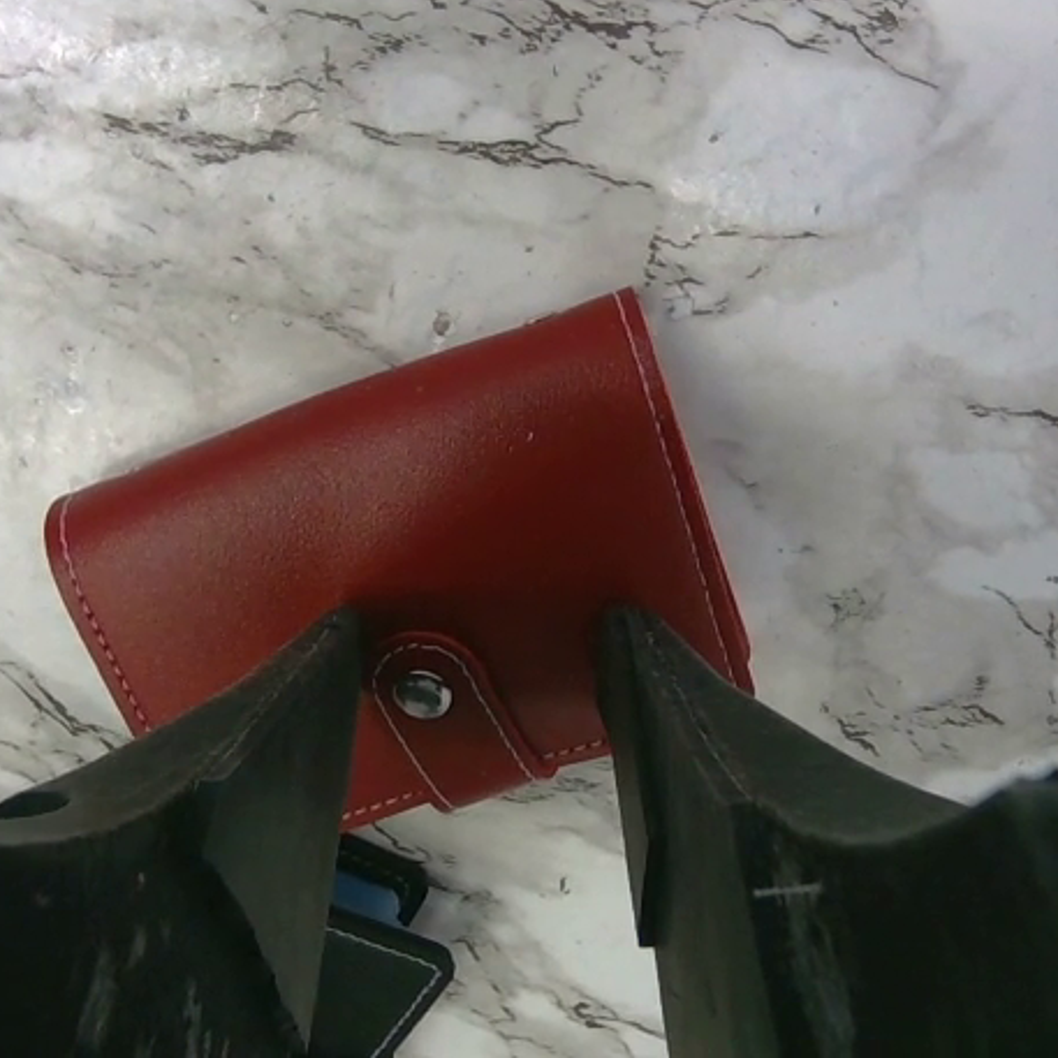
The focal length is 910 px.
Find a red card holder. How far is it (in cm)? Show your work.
Pixel: (485, 491)
Endpoints: (114, 694), (697, 495)
Size in pixels = sqrt((697 - 114)^2 + (694 - 495)^2) = 616 px
Real size: about 10.3 cm
Depth = focal length * real size / size in pixels = 910 * 10.3 / 616 = 15.2 cm
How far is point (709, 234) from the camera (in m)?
0.148
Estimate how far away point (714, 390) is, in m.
0.157
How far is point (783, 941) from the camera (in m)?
0.055
